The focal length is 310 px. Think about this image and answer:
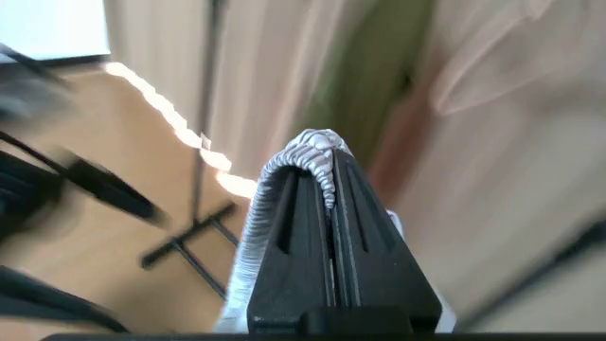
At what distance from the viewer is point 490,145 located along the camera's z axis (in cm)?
57.9

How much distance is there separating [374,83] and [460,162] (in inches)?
9.60

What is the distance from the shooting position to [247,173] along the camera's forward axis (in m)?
1.056

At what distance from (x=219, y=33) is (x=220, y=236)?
63.2cm

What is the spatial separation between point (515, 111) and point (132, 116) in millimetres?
1384

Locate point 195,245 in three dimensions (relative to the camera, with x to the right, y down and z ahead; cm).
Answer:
(-34.3, 23.9, 98.9)

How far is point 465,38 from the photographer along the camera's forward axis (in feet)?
1.701

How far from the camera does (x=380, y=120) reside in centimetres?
63.7

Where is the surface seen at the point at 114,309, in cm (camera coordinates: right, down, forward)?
(-52.2, 38.2, 84.0)

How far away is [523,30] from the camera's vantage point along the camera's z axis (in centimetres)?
47.0

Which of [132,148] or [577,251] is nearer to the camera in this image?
[577,251]

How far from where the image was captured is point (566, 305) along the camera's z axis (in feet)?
2.105

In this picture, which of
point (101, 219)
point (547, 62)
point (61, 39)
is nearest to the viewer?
point (547, 62)

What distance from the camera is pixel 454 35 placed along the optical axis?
0.524 metres

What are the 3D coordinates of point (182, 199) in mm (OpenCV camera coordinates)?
(-430, 98, 1102)

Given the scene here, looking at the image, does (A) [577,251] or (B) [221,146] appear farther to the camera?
(B) [221,146]

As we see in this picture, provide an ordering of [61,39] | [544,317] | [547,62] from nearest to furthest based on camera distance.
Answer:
[547,62], [544,317], [61,39]

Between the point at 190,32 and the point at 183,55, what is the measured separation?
92 mm

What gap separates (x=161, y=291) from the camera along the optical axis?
88.4 cm

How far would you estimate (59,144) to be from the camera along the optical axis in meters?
1.150

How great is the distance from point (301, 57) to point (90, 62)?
1323mm

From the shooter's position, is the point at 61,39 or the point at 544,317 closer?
the point at 544,317

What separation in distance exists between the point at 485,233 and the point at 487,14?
0.441m
